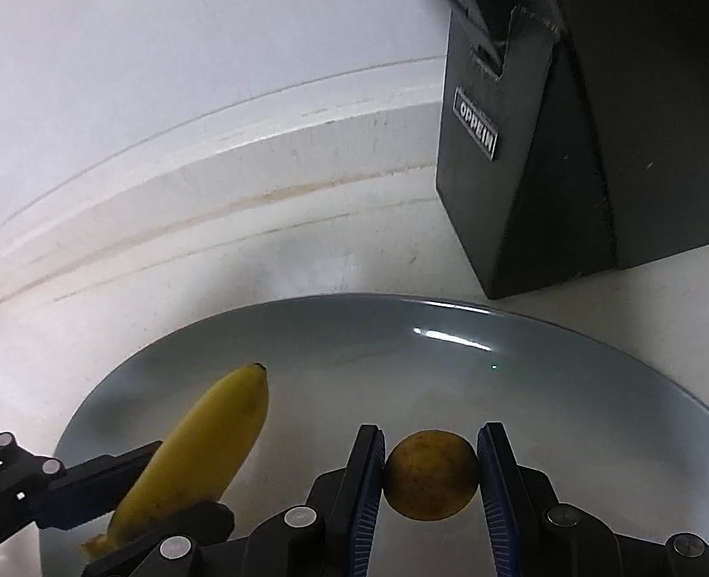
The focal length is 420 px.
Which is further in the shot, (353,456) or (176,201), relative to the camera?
(176,201)

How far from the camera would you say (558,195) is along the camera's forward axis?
4.97 inches

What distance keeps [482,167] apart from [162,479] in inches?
5.91

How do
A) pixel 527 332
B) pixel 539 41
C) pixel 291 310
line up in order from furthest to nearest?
pixel 291 310, pixel 527 332, pixel 539 41

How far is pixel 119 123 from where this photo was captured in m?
0.216

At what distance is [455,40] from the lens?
0.478 feet

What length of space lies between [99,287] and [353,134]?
0.199 metres

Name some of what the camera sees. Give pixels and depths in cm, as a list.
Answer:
- small round speckled orange fruit [431,474]: 10.0 cm
- grey plate [664,396]: 10.9 cm
- black knife block [616,114]: 9.9 cm

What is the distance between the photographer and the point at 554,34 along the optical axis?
0.268 ft

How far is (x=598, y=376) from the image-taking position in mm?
123

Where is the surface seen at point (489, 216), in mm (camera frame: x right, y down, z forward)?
(50, -28, 153)

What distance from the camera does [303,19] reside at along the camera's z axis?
18.0 cm

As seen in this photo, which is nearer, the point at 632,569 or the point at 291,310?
the point at 632,569

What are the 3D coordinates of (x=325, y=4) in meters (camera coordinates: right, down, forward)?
(-0.020, -0.139, 0.174)

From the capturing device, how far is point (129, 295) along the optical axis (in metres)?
0.244

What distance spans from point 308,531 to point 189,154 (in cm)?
22.0

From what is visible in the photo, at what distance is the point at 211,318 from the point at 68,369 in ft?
0.455

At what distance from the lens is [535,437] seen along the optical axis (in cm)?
13.0
